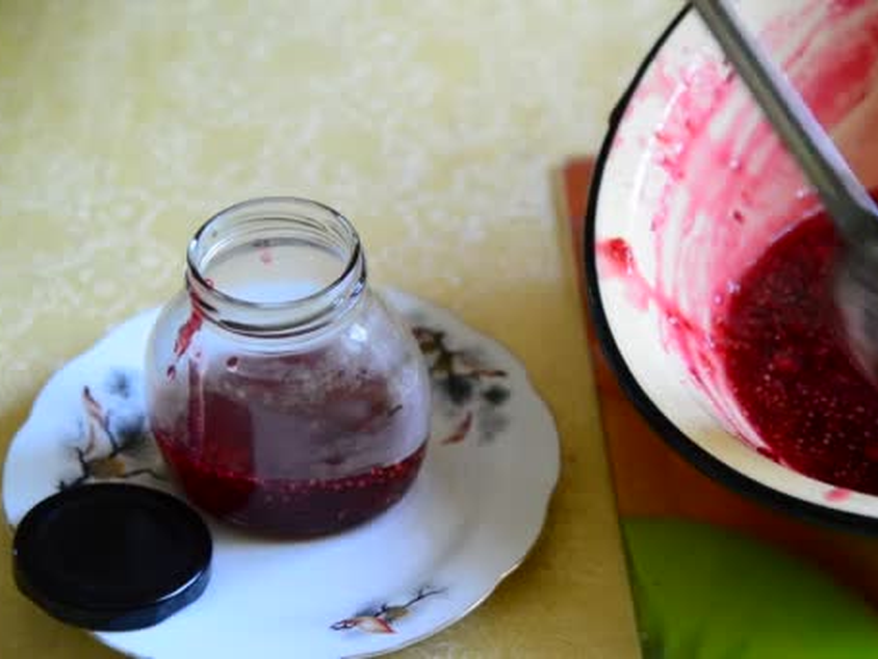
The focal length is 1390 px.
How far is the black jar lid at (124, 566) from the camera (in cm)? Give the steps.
Opposite edges: (12, 557), (212, 557)
Real span ≈ 9.8 cm
Span in the image = 212 − 12 = 200 px
Depth = focal length × real span / span in the image = 1390 × 9.8 / 200 = 68.1 cm
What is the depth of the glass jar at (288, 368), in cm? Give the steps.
Opposite edges: (288, 198), (288, 539)
Real span ≈ 17.5 cm
Span in the image = 539 − 198 = 341 px
Depth = focal length × real span / span in the image = 1390 × 17.5 / 341 = 71.3 cm
